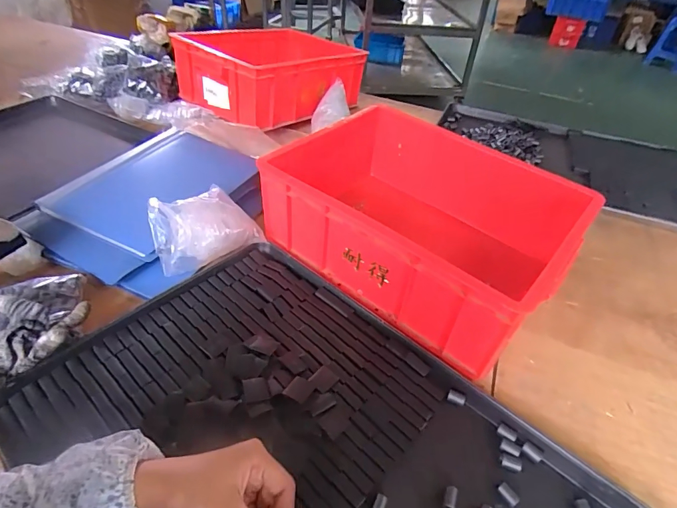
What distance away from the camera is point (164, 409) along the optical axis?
0.45 m

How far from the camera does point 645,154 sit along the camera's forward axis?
1002 mm

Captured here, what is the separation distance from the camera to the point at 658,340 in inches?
23.46

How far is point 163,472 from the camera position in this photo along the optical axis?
344 millimetres

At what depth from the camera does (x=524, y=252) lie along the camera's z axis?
0.70 m

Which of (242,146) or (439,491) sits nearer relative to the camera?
(439,491)

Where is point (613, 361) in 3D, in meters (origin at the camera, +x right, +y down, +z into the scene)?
(0.372, 0.145, 0.562)

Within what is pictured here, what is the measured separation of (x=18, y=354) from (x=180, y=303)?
18.2 centimetres

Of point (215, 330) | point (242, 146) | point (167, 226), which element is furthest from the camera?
point (242, 146)

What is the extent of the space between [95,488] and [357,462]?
0.770 ft

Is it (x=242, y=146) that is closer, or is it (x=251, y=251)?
(x=251, y=251)

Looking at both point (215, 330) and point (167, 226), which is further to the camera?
point (167, 226)

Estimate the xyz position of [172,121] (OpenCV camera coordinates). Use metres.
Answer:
(-0.368, -0.294, 0.922)

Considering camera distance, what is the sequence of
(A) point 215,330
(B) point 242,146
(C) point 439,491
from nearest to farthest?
(C) point 439,491 → (A) point 215,330 → (B) point 242,146

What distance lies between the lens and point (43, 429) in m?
0.44

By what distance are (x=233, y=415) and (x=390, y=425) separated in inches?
6.68

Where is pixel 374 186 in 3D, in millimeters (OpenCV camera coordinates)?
(72, -136, 839)

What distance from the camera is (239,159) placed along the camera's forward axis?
82.3 centimetres

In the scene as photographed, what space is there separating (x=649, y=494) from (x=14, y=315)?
72.0 cm

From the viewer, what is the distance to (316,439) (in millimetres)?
435

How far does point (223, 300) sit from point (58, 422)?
0.23 meters

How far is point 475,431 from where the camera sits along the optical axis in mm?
463

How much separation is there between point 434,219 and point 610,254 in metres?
0.32
